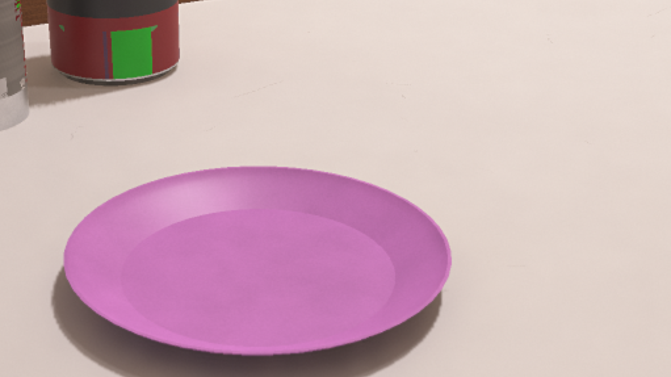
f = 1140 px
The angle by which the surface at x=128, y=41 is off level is 90 degrees.
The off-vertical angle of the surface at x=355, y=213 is 64 degrees.
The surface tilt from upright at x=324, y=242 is 90 degrees.
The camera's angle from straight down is 64 degrees.
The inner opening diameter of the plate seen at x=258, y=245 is 129 mm.
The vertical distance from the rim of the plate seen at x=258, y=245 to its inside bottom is 10 mm.
